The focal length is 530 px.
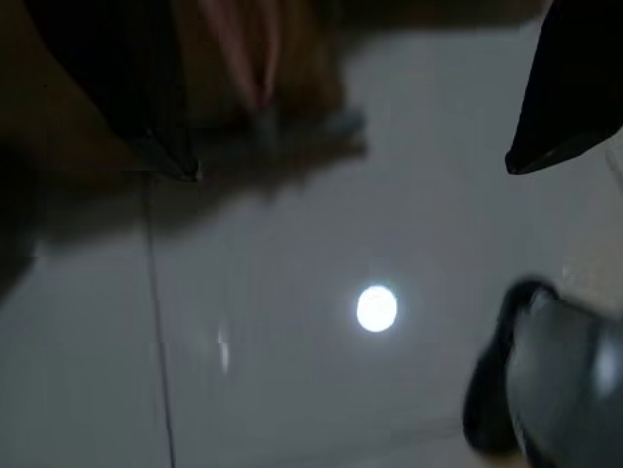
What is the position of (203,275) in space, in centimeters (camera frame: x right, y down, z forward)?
(-12.5, 4.7, 61.4)

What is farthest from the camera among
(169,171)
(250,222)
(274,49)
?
(250,222)

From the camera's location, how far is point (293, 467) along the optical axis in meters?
0.552

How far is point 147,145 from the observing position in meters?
0.087

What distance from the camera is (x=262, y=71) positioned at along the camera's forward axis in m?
0.480

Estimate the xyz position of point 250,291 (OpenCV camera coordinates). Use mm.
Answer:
(-70, 65, 605)

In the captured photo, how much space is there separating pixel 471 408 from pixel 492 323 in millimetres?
94

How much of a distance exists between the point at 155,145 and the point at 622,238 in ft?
2.101

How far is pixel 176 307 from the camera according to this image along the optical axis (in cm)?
60.7

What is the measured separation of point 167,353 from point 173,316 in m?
0.041

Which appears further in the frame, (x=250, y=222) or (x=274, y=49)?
(x=250, y=222)

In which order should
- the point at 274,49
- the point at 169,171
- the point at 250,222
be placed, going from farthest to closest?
the point at 250,222 → the point at 274,49 → the point at 169,171

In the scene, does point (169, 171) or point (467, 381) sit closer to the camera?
point (169, 171)

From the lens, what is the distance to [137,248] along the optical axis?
641 millimetres

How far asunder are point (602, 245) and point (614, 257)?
0.018m

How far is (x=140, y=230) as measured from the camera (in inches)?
25.49

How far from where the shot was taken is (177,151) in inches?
3.71

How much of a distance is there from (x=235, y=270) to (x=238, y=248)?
0.088ft

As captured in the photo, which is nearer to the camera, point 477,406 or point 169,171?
point 169,171

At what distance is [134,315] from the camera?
61.6 cm

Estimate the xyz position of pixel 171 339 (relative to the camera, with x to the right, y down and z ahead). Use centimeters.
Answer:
(-15.9, 11.9, 59.8)

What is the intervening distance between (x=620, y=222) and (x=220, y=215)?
18.17 inches

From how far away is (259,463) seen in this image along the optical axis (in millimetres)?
555
